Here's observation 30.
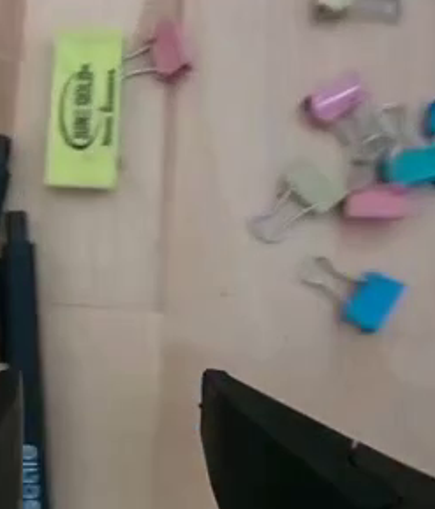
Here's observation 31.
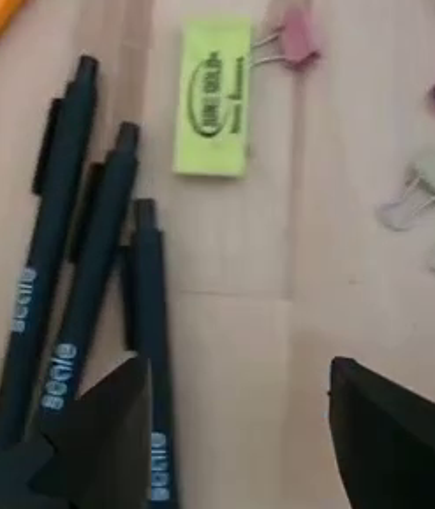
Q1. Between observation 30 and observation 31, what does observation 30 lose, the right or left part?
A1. left

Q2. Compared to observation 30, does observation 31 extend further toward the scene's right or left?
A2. left

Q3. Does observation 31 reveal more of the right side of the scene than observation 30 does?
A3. no

